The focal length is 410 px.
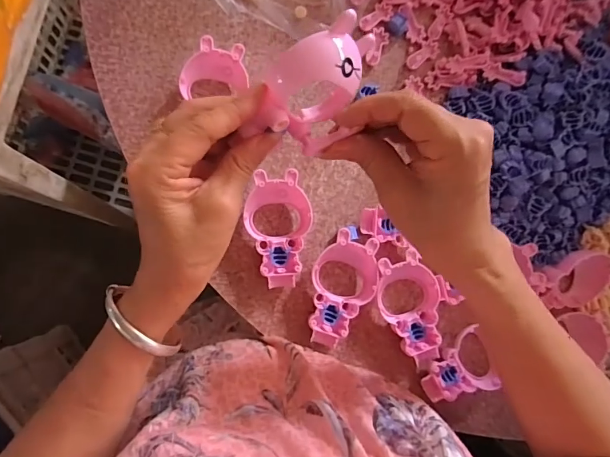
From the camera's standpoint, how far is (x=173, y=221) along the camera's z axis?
223mm

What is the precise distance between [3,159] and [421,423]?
346mm

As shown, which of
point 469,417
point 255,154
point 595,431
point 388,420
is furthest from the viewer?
point 469,417

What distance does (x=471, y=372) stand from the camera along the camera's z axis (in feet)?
1.378

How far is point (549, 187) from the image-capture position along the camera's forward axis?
16.64 inches

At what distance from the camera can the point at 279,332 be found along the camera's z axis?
379 mm

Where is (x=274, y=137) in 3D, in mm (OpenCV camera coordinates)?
(-19, -54, 245)

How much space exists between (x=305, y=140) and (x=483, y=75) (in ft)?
0.901

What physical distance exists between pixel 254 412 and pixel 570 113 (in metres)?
0.395

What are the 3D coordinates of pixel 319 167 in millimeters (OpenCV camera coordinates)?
(14, -60, 402)

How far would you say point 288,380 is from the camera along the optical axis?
13.06 inches

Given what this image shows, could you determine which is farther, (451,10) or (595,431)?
(451,10)

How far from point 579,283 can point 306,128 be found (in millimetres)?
350

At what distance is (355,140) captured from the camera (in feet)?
0.830

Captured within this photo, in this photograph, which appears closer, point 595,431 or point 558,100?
point 595,431

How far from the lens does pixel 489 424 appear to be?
42.2 cm

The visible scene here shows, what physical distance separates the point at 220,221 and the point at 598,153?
1.258 ft

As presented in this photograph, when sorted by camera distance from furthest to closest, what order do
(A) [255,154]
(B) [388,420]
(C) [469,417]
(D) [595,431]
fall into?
(C) [469,417] > (D) [595,431] > (B) [388,420] > (A) [255,154]

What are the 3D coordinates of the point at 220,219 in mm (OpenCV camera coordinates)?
(-49, -5, 233)

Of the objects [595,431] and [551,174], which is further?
[551,174]

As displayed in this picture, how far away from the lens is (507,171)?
15.95 inches

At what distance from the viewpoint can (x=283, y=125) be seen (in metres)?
0.239

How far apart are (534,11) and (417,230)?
12.76 inches
